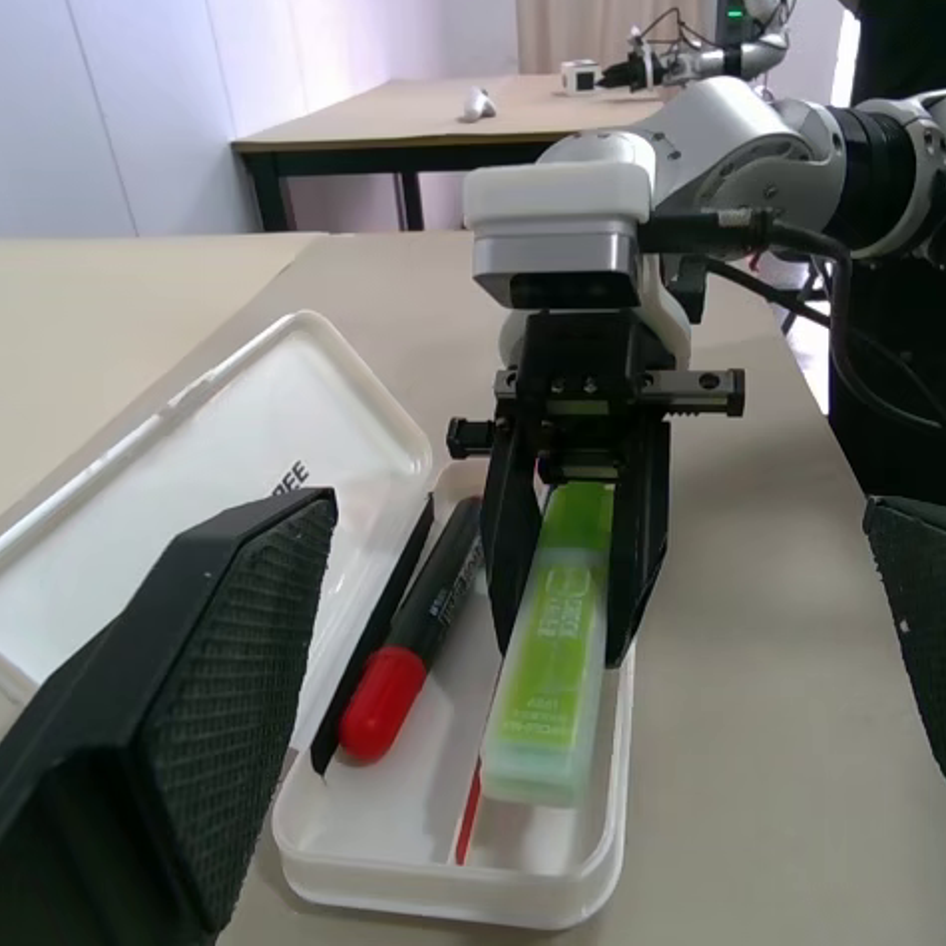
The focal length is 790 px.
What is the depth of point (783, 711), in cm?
24.0
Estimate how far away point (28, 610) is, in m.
0.19
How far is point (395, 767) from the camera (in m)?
0.23
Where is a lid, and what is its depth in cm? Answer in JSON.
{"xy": [291, 413], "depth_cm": 27.4}
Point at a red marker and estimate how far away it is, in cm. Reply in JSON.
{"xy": [397, 672], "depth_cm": 24.7}
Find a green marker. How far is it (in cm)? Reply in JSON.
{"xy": [538, 737], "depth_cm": 18.6}
